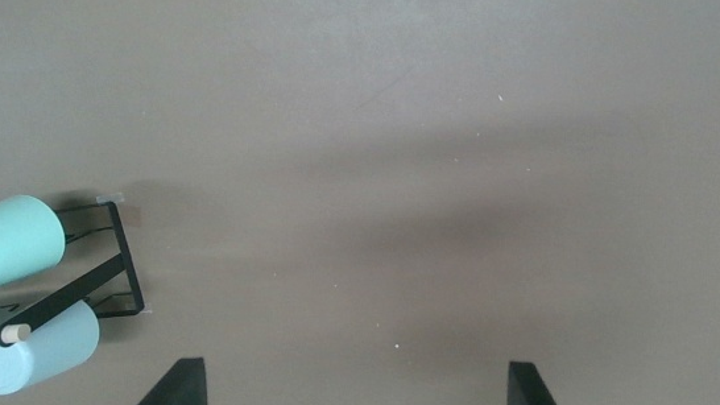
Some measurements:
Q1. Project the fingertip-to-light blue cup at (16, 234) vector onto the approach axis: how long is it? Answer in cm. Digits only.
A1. 27.8

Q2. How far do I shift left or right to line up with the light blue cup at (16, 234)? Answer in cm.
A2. left 31.6

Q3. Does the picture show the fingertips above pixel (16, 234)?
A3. no

